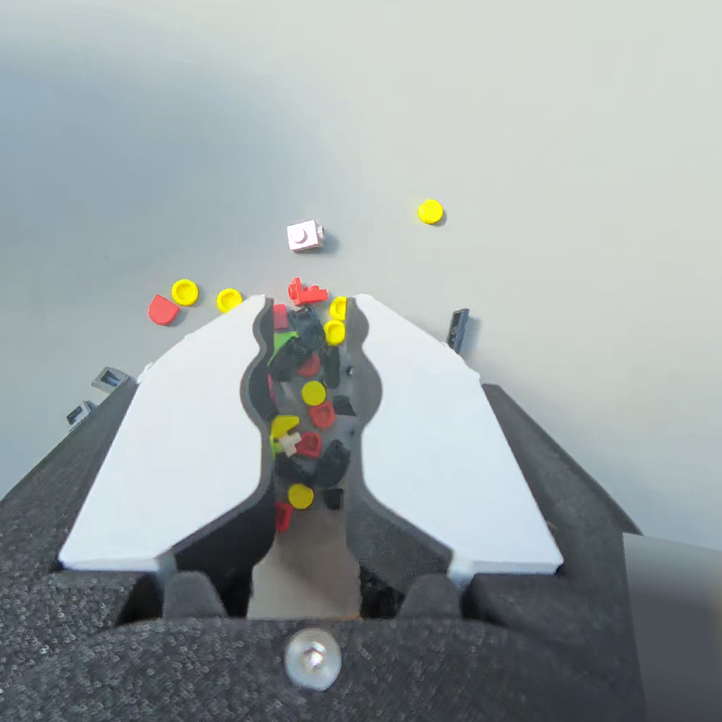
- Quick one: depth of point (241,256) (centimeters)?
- 14.6 cm
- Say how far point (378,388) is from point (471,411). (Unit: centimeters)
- 1.8 cm
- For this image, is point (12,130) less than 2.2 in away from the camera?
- nope
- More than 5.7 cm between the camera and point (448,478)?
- yep
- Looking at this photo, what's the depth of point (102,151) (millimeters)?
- 133 mm
